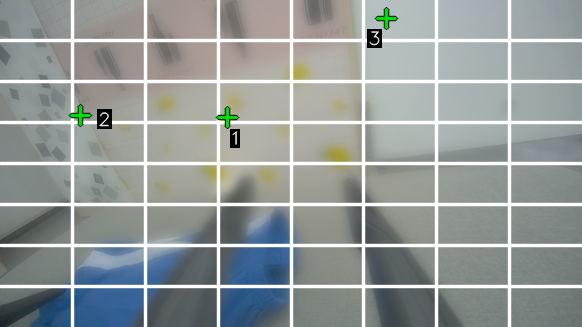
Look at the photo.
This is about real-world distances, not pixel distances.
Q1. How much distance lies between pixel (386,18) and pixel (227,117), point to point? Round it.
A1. about 0.71 m

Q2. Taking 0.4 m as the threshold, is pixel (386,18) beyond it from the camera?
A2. yes

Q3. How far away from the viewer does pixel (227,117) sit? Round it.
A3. about 0.93 m

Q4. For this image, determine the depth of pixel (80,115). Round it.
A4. about 1.06 m

